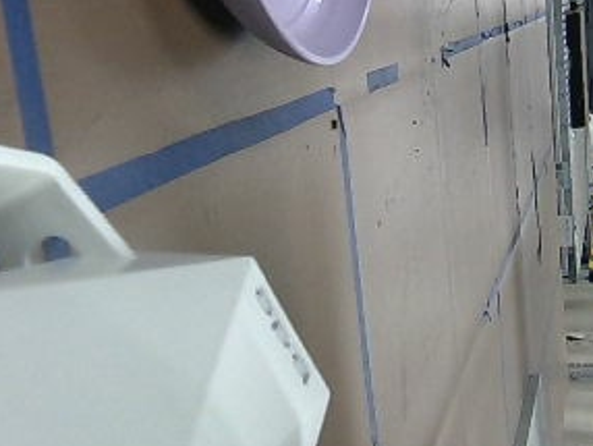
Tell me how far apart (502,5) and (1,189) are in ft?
3.16

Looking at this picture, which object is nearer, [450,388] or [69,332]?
[69,332]

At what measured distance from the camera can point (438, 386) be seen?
0.63m

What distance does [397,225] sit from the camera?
0.54 m

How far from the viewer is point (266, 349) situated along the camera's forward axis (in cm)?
17.2

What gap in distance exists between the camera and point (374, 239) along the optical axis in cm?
49.0

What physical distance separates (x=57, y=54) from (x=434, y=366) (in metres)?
0.45

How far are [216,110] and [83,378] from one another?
0.628 ft

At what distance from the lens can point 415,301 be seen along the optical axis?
577 millimetres

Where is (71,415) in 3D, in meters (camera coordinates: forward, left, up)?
(0.115, 0.027, -0.023)

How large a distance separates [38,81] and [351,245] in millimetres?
251

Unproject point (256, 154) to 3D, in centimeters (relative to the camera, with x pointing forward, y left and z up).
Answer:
(33.9, 1.4, 2.4)

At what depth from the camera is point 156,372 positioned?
13.5 centimetres

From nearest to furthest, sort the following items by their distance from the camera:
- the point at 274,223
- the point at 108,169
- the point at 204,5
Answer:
the point at 108,169
the point at 204,5
the point at 274,223

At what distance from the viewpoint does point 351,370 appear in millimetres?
440

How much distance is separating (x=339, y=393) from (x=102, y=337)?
0.30 m

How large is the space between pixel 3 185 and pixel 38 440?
78mm

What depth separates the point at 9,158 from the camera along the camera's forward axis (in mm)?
171

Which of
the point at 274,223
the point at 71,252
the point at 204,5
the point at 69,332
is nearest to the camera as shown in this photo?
the point at 69,332

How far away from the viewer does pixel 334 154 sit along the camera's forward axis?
0.43 metres

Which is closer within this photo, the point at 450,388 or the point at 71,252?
the point at 71,252

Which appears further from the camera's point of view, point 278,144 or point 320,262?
point 320,262

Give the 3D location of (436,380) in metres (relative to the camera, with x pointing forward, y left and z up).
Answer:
(0.631, -0.092, -0.104)
